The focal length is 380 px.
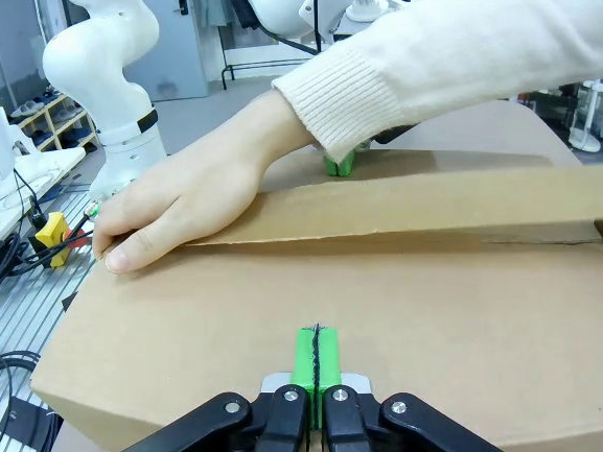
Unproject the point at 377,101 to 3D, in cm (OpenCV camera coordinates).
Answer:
(4.5, -7.3, 21.3)

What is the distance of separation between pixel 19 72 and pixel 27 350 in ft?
9.665

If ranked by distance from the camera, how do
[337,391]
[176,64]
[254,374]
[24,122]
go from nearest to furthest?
[337,391]
[254,374]
[24,122]
[176,64]

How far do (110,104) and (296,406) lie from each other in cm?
60.3

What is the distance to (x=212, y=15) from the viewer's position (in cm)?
329.1

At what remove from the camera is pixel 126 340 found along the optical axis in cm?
18.0

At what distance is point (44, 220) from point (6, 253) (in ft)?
0.469

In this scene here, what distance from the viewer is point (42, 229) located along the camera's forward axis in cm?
59.4

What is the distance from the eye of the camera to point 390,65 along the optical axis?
203 millimetres

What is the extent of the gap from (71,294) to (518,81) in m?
0.680

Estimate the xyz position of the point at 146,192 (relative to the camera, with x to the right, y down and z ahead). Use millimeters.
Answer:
(-93, -21, 216)

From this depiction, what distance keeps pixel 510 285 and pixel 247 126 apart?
0.574ft

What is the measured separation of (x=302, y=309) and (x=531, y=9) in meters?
0.227

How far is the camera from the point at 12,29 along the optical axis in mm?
2055

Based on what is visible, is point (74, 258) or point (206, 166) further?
point (74, 258)

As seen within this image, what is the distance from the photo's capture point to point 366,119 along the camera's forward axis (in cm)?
22.0

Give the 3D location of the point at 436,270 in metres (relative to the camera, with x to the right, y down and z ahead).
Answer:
(0.073, 0.024, 0.198)

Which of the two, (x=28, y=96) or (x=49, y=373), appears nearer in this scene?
(x=49, y=373)

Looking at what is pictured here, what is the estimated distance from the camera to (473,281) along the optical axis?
0.621 feet

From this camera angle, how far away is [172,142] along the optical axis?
2.796 meters

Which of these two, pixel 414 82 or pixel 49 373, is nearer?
pixel 49 373

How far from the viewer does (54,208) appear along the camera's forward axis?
0.799 meters

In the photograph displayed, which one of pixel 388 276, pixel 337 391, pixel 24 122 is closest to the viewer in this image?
pixel 337 391
